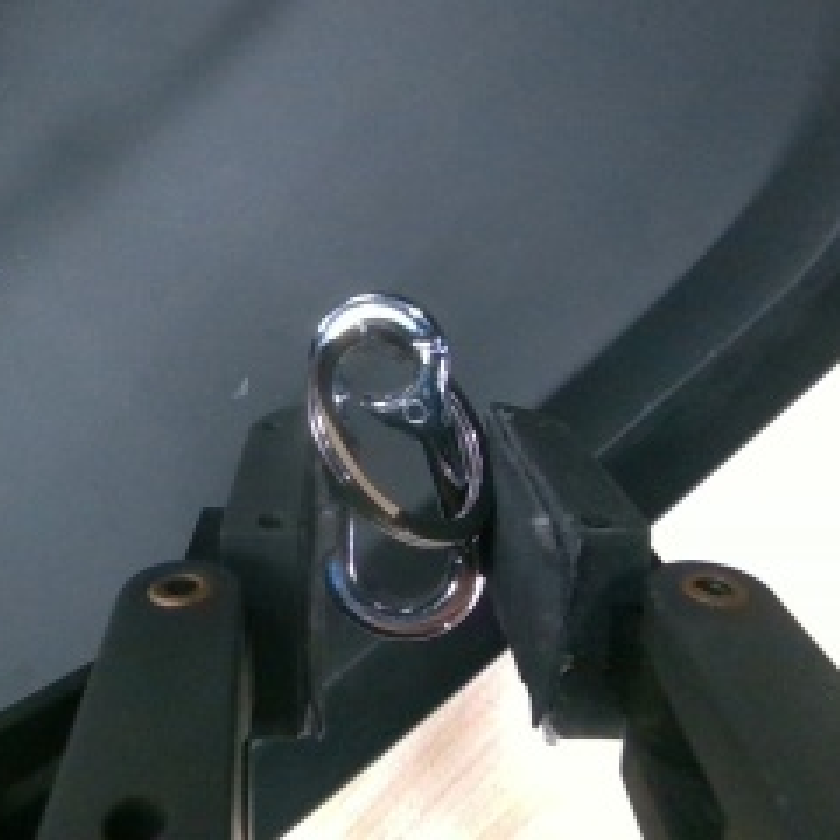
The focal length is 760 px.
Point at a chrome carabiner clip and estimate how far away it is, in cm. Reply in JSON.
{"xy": [428, 411], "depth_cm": 9.5}
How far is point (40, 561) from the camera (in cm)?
14.5
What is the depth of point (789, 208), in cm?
14.7
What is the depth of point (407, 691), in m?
0.14
